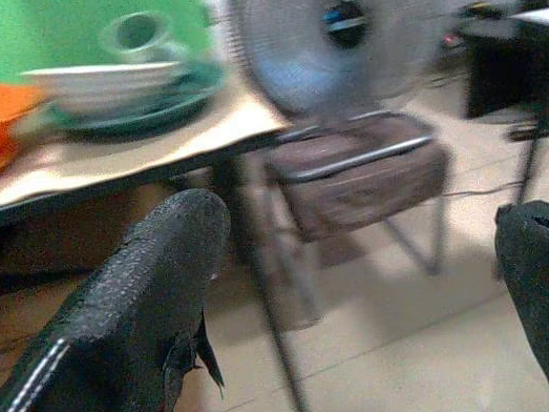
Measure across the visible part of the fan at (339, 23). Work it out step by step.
Physical span ≈ 40.4 cm
Opposite edges: (234, 23), (439, 23)
Span in pixels = 439 - 234 = 205 px
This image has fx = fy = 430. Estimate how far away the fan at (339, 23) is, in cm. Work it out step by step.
Depth = focal length * physical span / span in pixels = 430 * 40.4 / 205 = 84.7 cm
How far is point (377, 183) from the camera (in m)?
0.860
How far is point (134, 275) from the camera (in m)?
0.064
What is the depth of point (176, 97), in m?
0.513
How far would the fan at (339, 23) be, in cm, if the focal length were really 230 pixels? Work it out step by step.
Depth = focal length * physical span / span in pixels = 230 * 40.4 / 205 = 45.3 cm
